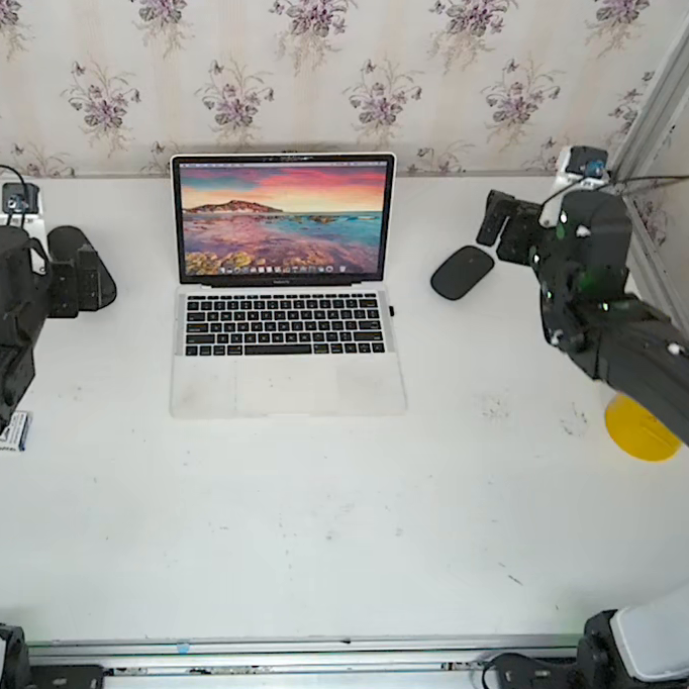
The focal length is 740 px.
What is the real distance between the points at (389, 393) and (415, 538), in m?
0.186
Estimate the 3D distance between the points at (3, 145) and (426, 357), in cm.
75.1
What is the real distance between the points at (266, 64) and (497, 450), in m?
0.640
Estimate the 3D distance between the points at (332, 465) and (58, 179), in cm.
67.5
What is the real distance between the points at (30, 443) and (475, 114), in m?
0.833
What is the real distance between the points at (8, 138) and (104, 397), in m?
0.494
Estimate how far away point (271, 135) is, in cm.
121.7
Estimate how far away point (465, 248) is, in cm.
112.3
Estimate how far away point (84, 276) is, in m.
0.781
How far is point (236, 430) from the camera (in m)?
0.951
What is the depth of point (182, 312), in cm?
104.9
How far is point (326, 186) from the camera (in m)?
0.998
